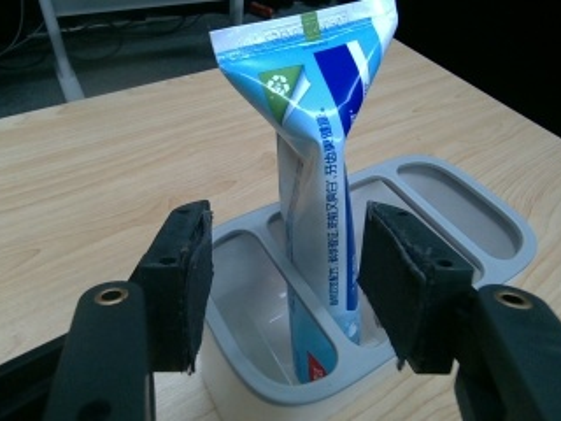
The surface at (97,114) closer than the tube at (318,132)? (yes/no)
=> no
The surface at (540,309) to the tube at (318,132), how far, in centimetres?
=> Approximately 6.6 cm.
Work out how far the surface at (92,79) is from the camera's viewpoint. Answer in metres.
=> Roughly 1.478 m.
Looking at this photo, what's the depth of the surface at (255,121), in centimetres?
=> 39.6 cm from the camera.
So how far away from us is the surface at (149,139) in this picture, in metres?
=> Approximately 0.356 m.
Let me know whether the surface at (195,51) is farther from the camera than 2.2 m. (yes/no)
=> no
